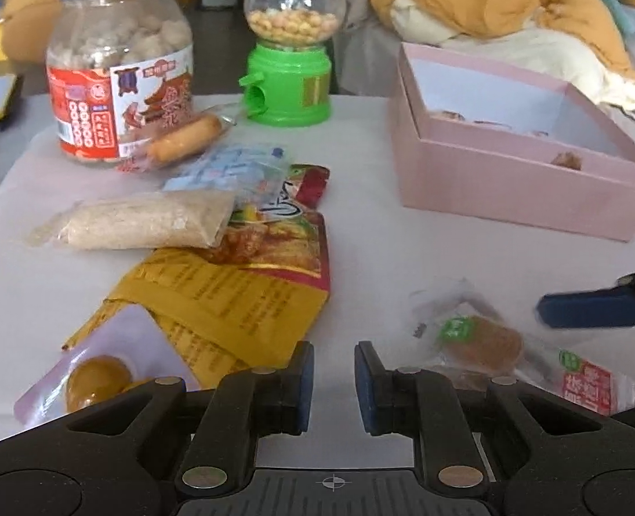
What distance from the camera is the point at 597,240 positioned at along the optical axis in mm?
282

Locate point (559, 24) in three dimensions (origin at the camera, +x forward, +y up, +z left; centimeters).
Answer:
(74.3, 51.1, -53.0)

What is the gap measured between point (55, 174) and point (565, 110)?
19.15 inches

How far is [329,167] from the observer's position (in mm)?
317

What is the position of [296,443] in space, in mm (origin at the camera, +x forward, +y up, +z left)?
(158, -72, 8)

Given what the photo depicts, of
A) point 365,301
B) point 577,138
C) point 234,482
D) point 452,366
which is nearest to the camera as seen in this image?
point 234,482

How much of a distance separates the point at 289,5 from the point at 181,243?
224 mm

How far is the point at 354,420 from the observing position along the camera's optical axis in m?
0.17

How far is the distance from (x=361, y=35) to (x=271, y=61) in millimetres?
984

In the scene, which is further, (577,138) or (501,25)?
(501,25)

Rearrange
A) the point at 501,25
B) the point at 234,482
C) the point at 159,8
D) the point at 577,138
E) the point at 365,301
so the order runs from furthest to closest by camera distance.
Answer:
the point at 501,25 > the point at 577,138 > the point at 159,8 > the point at 365,301 > the point at 234,482

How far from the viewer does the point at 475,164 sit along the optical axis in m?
0.26

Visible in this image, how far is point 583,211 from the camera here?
0.27 metres

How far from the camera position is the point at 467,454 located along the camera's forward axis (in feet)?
0.21

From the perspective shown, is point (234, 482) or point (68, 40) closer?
point (234, 482)

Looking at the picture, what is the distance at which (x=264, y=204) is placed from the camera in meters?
0.24

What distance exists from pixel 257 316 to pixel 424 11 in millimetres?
988

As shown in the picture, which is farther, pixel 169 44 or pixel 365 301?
pixel 169 44

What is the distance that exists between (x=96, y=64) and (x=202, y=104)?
0.15 meters

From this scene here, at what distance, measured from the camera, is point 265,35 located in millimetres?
323

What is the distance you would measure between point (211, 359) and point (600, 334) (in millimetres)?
211

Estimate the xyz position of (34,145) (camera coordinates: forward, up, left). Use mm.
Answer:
(314, 97, 250)

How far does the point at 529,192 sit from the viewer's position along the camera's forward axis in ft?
0.88
